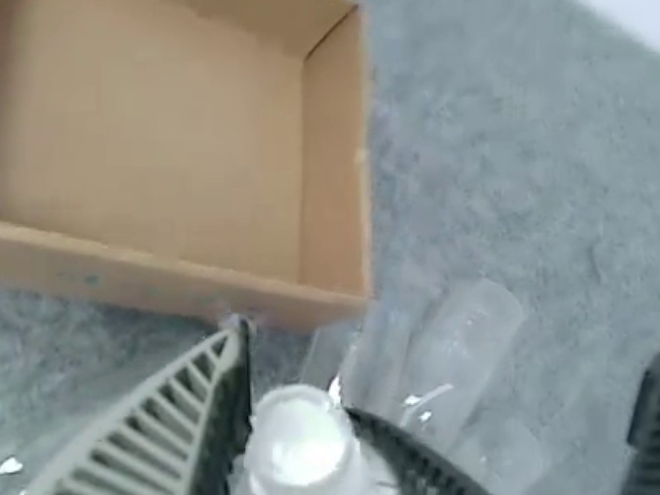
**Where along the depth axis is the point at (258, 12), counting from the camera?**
33 cm

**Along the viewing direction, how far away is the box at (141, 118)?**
30 cm

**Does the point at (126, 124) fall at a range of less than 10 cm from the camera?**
no

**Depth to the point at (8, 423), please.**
25 cm

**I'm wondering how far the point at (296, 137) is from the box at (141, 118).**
7 cm

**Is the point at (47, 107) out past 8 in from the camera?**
yes

